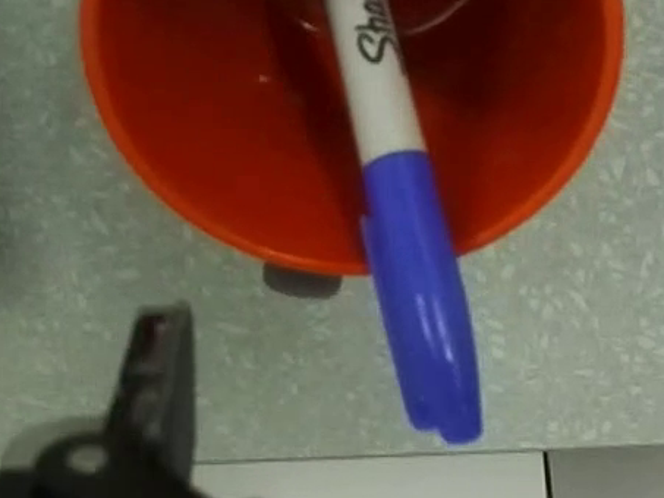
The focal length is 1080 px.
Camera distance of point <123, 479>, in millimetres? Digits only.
112
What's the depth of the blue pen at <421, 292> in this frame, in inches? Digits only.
7.1
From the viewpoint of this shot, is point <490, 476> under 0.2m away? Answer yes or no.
No.
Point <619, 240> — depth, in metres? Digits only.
0.302
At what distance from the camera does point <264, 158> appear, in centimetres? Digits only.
22.0
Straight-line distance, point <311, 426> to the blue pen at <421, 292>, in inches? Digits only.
7.3
